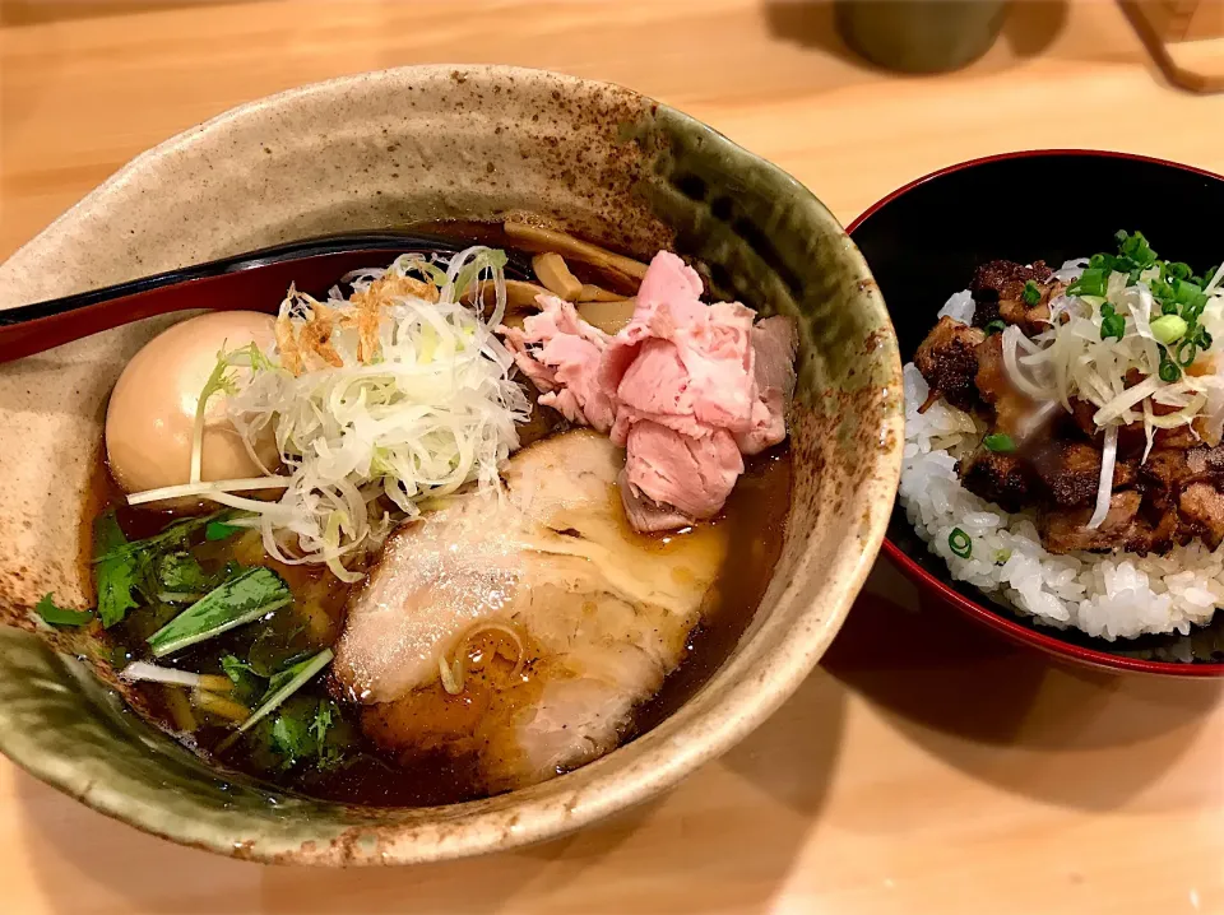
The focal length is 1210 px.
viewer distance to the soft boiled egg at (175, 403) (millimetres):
279
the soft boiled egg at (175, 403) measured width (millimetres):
42
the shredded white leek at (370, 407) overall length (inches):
3.2
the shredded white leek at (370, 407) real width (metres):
0.057
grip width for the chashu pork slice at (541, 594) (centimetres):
8.9
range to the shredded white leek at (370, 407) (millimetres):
275
